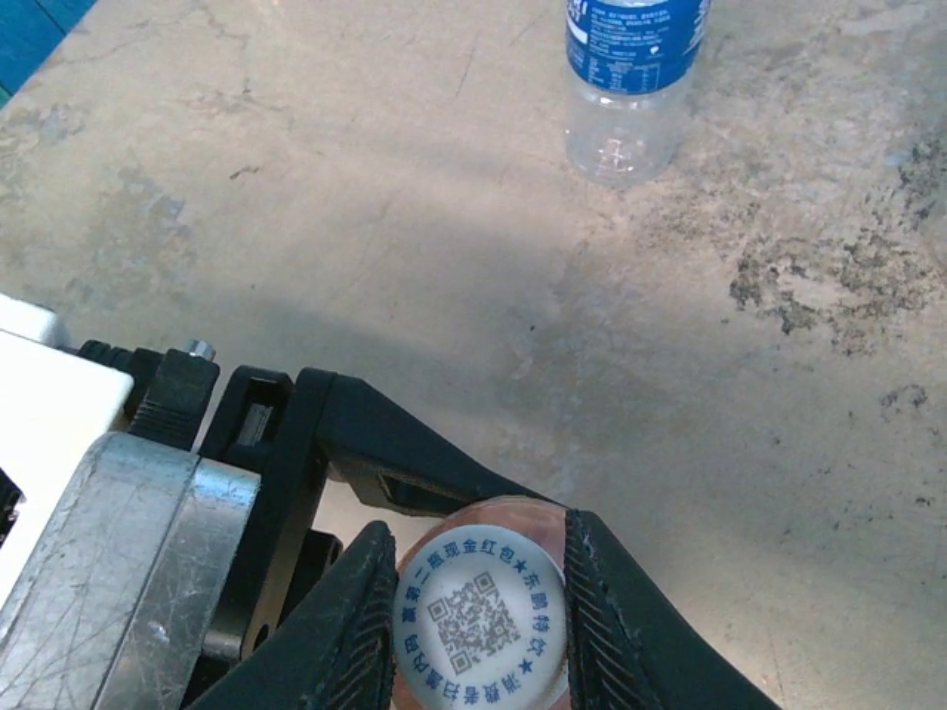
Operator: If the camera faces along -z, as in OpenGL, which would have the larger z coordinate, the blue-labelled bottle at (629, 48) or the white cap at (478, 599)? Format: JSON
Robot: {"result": "the white cap"}
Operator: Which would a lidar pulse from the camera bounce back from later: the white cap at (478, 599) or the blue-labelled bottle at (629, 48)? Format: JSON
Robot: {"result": "the blue-labelled bottle"}
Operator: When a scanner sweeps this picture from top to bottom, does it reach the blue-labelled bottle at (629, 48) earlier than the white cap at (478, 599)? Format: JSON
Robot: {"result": "yes"}
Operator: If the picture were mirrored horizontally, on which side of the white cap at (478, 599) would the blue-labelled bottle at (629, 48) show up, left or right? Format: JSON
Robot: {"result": "left"}
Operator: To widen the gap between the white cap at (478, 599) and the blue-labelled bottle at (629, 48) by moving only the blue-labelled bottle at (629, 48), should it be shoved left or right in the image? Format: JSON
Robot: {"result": "right"}
